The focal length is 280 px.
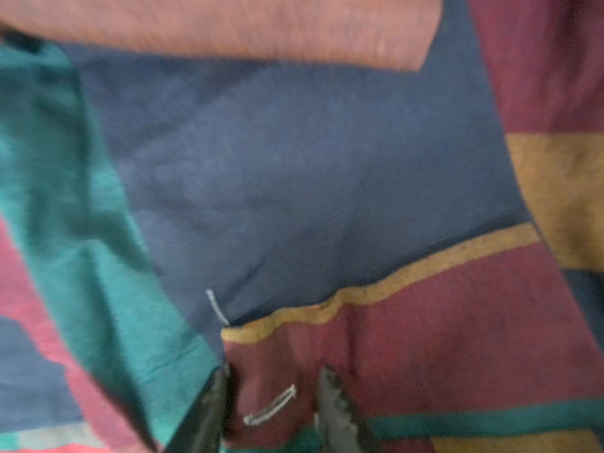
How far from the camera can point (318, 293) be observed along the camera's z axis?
0.09m

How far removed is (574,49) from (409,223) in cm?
5.5

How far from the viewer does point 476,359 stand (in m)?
0.08

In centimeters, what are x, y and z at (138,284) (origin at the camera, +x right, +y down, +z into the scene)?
(-5.1, 1.7, 8.1)

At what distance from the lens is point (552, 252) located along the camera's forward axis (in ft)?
0.28

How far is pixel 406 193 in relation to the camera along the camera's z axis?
0.08 metres

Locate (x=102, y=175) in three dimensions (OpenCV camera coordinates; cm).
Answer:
(-5.8, -1.4, 7.5)

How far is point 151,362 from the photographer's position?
89 millimetres

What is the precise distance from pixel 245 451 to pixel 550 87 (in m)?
0.13

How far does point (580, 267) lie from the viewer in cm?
8.5

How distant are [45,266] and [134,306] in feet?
0.09

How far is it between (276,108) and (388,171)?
36mm

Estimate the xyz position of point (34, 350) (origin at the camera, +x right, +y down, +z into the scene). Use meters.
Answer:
(-0.099, 0.043, 0.092)

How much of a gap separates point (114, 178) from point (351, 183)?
0.225 ft

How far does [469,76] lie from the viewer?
0.08 meters

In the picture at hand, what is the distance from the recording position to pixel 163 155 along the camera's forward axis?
77 mm

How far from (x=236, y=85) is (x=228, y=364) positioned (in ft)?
0.26

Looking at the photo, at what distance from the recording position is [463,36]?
8.1 cm
